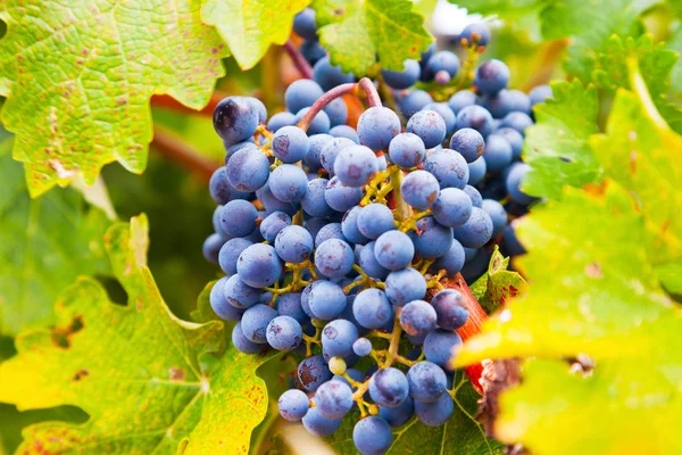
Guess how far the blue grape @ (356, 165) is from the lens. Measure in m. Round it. 0.32 m
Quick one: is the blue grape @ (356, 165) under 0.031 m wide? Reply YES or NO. YES
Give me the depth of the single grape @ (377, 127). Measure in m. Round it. 0.34 m
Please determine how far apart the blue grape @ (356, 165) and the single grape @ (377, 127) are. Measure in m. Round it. 0.02 m
